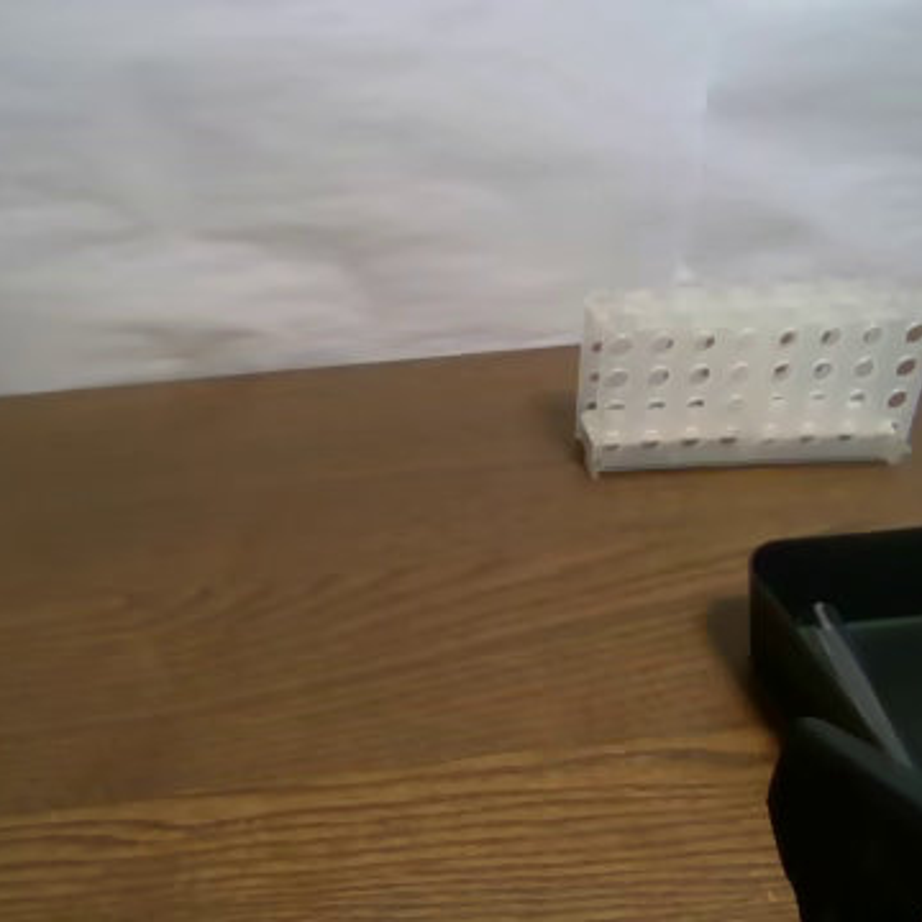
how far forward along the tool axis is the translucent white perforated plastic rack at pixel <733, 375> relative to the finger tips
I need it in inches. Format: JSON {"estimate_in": 15}
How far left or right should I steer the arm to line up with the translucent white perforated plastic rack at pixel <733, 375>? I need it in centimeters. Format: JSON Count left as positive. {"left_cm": -18}
